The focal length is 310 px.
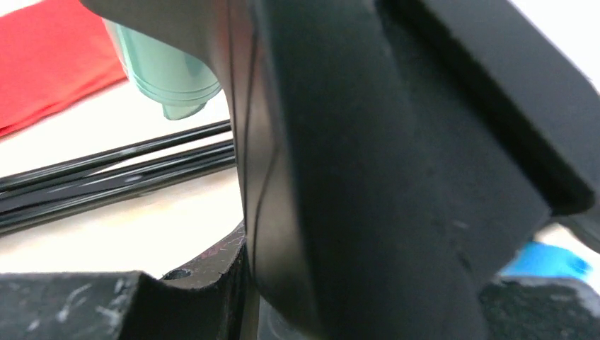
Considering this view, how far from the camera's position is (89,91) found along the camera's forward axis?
37.3 centimetres

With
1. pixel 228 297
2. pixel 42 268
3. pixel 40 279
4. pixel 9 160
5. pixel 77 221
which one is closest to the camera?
pixel 40 279

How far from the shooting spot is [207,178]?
332 millimetres

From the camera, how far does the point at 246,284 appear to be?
0.080m

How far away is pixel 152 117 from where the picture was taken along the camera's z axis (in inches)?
14.49

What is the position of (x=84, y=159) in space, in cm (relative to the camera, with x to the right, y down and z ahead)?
(-19.0, -1.2, 26.7)

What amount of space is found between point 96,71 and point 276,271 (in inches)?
17.47

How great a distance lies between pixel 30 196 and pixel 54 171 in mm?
26

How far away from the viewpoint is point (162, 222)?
30.2cm

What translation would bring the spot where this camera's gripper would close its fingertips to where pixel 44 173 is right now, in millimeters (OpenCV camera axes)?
(-214, -19, 108)

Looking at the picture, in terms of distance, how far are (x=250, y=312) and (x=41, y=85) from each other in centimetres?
44.3

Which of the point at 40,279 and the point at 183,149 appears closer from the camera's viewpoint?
the point at 40,279

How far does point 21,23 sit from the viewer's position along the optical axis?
43.0 centimetres

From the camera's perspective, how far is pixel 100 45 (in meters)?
0.415

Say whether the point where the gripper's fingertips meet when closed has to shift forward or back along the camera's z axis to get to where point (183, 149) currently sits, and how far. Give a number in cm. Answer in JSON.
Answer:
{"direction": "forward", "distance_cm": 14.9}

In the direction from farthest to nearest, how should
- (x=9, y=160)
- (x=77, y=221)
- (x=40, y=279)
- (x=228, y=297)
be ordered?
1. (x=9, y=160)
2. (x=77, y=221)
3. (x=228, y=297)
4. (x=40, y=279)

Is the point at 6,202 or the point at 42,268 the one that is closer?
the point at 6,202

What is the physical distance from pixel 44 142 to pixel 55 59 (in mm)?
134

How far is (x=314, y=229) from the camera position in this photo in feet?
0.157

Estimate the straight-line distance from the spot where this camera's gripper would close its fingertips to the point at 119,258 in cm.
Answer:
21.7

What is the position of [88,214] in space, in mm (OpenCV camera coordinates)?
(-209, 42, 299)

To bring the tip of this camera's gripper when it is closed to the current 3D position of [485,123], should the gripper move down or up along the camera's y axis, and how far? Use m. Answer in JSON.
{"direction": "up", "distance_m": 0.028}

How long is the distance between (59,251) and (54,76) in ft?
0.779

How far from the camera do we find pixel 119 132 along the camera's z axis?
353 millimetres

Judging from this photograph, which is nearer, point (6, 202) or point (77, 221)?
point (6, 202)

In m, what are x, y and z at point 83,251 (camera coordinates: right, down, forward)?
(-0.201, 0.073, 0.281)

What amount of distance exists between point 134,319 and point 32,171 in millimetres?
309
